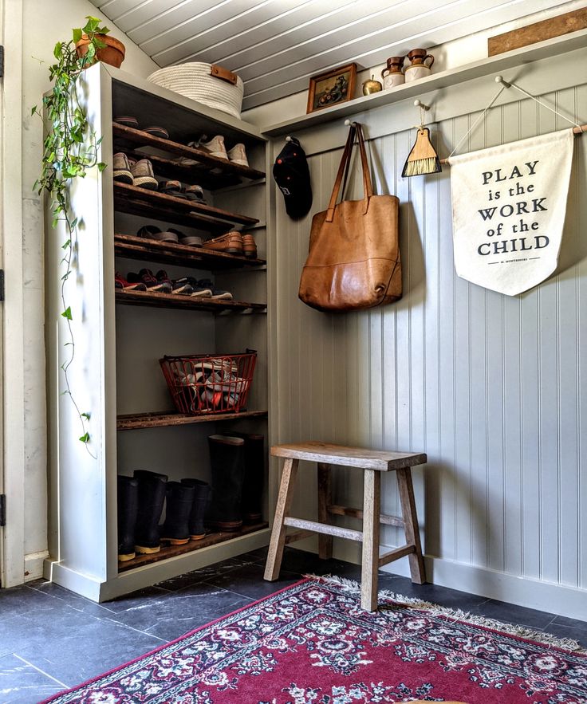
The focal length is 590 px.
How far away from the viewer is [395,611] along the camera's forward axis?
7.04ft

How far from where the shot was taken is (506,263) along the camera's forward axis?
2.25 m

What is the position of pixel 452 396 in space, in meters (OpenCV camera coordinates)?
(0.65, 0.18, 2.42)

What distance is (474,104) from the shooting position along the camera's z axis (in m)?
2.35

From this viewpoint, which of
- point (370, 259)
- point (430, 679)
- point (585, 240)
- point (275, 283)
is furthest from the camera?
point (275, 283)

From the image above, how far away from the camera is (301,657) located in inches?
71.1

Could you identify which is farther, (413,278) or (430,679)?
(413,278)

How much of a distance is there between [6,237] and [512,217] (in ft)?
6.66

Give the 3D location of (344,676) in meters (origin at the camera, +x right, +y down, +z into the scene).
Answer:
(0.15, 0.93, 1.69)

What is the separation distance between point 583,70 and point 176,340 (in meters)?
2.11

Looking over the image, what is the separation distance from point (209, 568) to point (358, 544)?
680mm

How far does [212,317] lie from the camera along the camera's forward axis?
10.7 ft

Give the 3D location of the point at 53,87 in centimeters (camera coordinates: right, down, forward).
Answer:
(-103, -114, 255)

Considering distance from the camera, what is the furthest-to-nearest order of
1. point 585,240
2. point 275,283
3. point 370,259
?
point 275,283 → point 370,259 → point 585,240

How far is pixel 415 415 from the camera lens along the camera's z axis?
8.31ft

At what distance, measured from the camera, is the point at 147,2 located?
2.75 m

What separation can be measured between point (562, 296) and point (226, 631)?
1662mm

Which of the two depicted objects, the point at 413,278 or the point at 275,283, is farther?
the point at 275,283

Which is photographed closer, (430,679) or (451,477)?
(430,679)

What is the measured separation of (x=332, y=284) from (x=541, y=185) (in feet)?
2.98

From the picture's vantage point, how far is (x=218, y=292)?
282 centimetres

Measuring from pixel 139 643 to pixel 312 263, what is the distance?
1.66 metres

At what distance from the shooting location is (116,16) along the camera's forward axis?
2863mm
